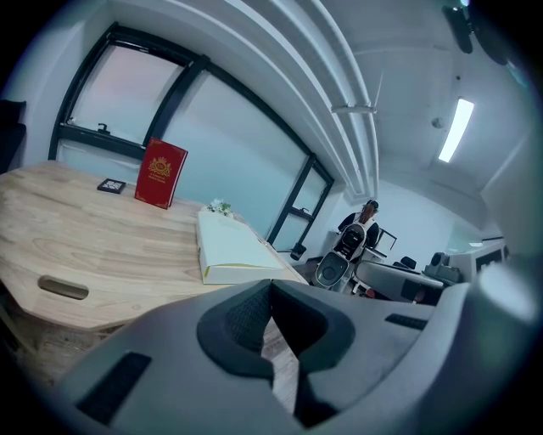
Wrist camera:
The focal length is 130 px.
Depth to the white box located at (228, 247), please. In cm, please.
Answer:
34.3 centimetres
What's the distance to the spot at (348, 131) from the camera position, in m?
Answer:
1.115 metres
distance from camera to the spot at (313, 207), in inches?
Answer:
93.5 inches
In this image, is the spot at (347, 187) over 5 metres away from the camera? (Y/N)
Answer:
N
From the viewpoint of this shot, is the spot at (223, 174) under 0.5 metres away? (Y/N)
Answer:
N
